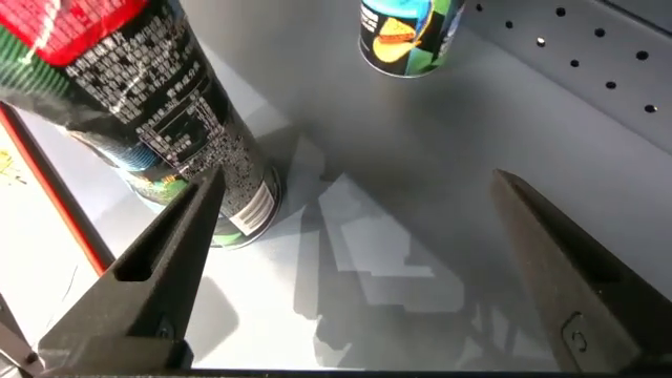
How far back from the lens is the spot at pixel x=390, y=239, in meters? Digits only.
0.213
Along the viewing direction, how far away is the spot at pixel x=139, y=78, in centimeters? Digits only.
10.1
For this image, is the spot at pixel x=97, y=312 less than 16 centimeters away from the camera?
yes
